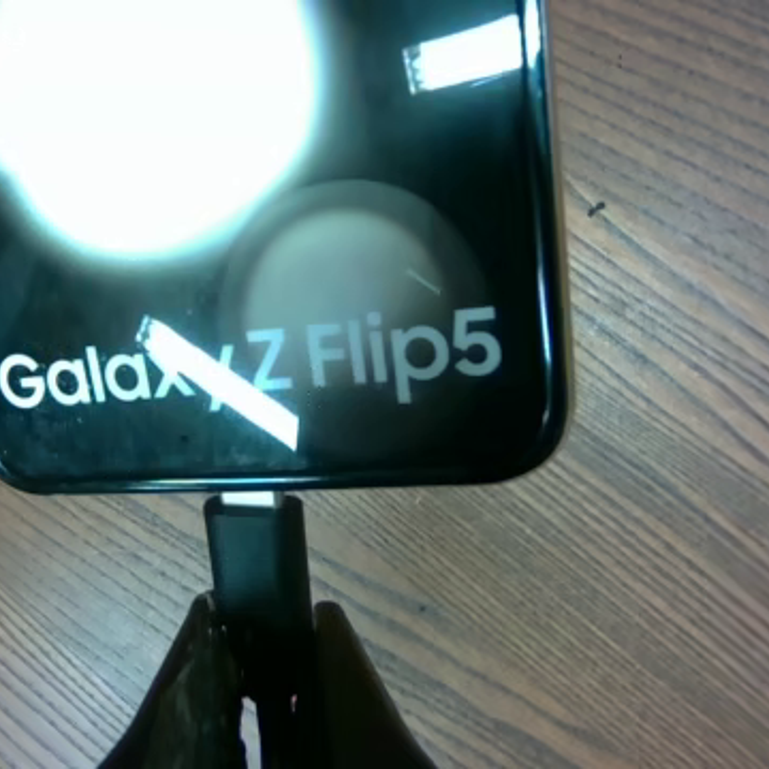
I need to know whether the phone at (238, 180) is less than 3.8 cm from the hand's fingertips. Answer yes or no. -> no
